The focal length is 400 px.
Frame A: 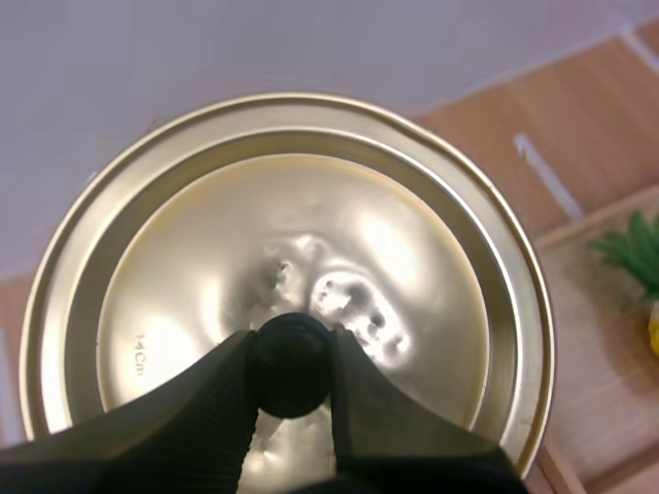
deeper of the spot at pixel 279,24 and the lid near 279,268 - the spot at pixel 279,24
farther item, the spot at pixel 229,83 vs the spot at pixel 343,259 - the spot at pixel 229,83
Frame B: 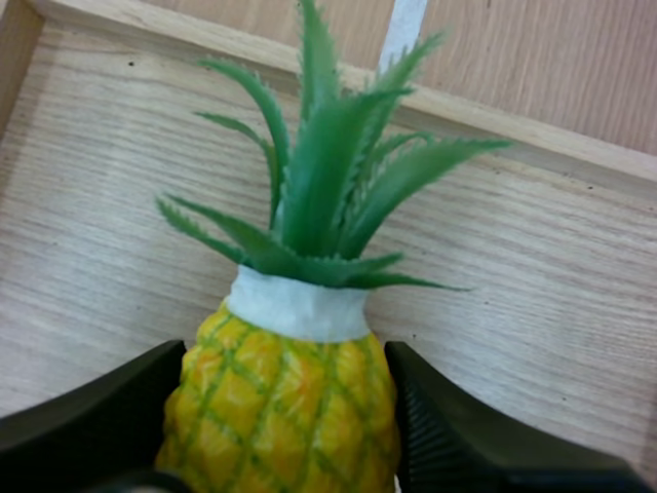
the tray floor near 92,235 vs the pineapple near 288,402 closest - the pineapple
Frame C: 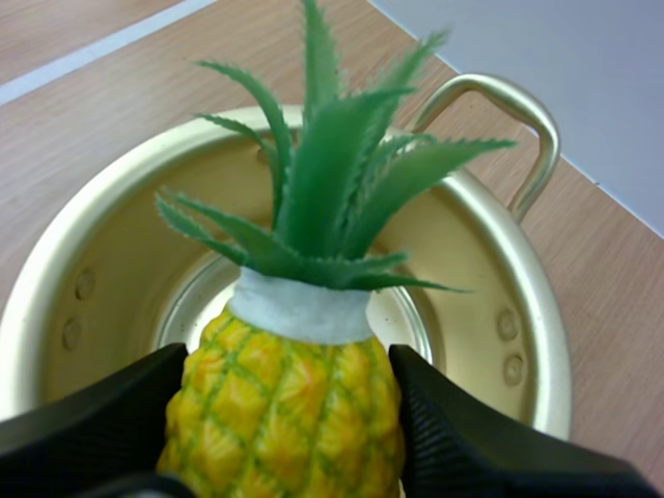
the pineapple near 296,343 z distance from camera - 4 inches
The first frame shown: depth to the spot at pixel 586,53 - 15 inches
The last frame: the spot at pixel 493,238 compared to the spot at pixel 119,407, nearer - the spot at pixel 119,407
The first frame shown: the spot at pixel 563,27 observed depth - 15 inches
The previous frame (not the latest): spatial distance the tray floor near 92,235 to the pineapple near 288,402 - 4 inches
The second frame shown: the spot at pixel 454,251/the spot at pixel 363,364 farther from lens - the spot at pixel 454,251
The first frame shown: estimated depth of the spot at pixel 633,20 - 15 inches
